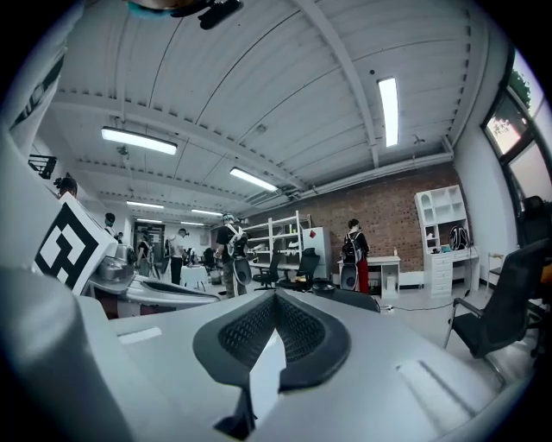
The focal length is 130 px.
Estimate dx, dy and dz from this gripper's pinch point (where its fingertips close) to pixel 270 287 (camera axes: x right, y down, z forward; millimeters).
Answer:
(-150, 1574, 3090)

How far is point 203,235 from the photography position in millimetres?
5601

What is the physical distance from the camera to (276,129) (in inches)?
69.13

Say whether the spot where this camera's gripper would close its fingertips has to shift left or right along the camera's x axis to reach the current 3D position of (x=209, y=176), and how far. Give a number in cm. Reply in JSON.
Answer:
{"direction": "left", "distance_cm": 161.6}

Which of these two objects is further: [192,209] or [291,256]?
[192,209]

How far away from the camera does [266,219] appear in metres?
4.788

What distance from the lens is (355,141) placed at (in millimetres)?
1910

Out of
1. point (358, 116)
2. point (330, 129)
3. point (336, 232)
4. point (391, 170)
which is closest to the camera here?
point (358, 116)

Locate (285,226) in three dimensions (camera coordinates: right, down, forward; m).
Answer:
(0.271, 0.075, 4.097)

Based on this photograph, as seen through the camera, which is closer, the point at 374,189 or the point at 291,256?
the point at 374,189

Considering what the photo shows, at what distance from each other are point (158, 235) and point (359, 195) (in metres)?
7.549

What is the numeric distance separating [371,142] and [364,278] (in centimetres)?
224.6

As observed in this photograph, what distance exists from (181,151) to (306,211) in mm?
3308

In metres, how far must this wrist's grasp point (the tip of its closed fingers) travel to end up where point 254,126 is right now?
2.184

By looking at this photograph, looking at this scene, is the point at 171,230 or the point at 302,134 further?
the point at 171,230

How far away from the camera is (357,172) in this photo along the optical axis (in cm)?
293.6

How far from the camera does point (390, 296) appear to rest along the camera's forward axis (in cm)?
182.0

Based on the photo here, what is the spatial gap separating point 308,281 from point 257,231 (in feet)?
9.985

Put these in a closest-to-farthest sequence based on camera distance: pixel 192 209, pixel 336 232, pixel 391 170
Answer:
pixel 391 170 → pixel 336 232 → pixel 192 209

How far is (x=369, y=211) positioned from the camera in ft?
8.487

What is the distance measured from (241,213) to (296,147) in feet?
12.916

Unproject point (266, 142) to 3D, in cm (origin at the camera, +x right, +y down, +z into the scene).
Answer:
(-16.3, -139.9, 203.0)

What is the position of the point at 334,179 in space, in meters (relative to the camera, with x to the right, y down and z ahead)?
(1.608, -1.233, 3.362)

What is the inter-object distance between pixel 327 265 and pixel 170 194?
4.903m

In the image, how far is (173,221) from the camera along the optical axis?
4.640 m

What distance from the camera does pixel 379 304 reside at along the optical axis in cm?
173.5

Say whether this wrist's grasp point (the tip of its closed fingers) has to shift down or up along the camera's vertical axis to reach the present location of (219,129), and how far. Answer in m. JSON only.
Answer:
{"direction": "up", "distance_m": 1.484}
